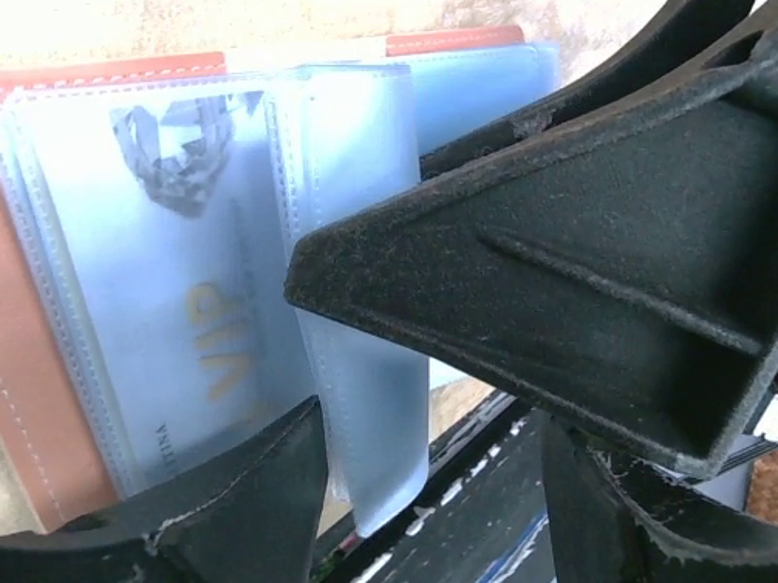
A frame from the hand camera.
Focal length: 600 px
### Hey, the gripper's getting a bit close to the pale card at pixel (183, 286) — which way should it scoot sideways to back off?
right

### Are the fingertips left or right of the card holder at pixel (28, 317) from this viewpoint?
right

